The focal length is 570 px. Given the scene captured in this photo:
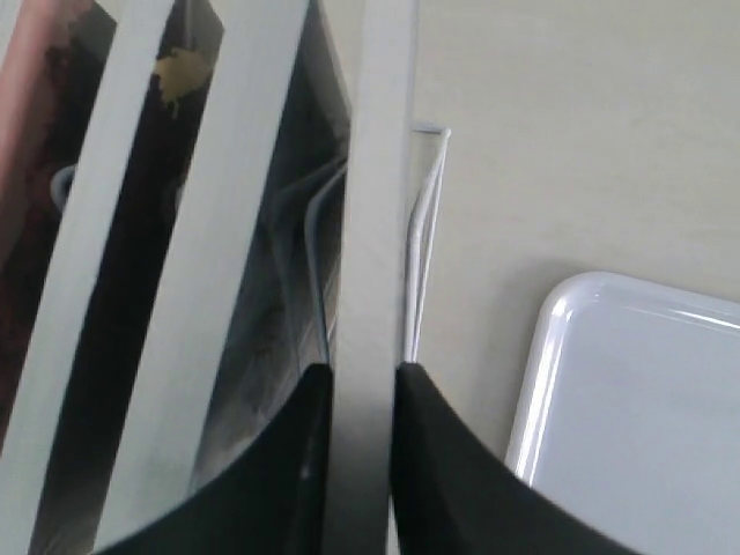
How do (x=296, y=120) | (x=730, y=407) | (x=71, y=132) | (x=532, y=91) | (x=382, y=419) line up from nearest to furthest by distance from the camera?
(x=382, y=419)
(x=296, y=120)
(x=71, y=132)
(x=730, y=407)
(x=532, y=91)

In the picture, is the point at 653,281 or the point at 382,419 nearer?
the point at 382,419

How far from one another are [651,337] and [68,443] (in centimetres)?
27.8

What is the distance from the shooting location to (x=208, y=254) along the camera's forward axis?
0.121 m

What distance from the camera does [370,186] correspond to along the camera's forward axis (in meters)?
0.103

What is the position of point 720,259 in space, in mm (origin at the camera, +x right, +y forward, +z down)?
(188, 307, 3)

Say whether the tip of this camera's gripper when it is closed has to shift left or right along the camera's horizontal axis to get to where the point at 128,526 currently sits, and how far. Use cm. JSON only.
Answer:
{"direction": "left", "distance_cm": 4.7}

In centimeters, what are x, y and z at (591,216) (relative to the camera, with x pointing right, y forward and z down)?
(12.4, 31.9, -2.0)

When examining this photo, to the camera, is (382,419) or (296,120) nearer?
(382,419)

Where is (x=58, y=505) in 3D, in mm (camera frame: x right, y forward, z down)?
(-69, 128, 56)

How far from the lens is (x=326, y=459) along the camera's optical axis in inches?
3.73

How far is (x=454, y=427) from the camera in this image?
0.091 m

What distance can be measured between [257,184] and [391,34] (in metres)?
0.042

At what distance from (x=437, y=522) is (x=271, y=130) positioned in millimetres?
87

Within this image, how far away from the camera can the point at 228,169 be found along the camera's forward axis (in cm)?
12.5

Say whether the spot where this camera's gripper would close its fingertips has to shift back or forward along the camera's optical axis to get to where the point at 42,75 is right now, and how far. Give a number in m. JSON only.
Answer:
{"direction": "forward", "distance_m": 0.030}

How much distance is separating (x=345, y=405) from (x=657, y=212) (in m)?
0.278

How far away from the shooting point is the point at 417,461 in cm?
8.8

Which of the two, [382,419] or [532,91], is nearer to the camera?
[382,419]

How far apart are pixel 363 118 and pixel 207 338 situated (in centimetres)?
5.5

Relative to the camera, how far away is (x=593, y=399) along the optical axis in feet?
0.992

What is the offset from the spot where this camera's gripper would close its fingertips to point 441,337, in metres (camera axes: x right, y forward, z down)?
(0.042, 0.201, 0.015)

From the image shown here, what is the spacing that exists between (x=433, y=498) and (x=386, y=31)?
0.083 meters

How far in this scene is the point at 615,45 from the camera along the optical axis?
1.090ft

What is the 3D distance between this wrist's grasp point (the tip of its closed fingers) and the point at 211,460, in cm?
3.6

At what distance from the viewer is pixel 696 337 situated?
0.985 ft

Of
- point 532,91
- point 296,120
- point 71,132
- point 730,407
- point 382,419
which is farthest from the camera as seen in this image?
point 532,91
